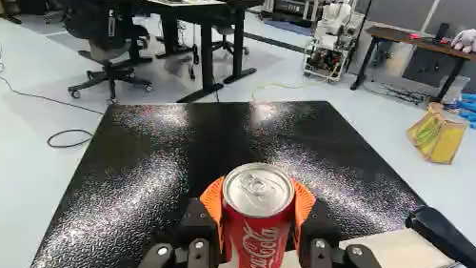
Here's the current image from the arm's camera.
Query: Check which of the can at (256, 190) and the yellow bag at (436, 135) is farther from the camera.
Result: the yellow bag
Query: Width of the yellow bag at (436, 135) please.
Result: about 0.373 m
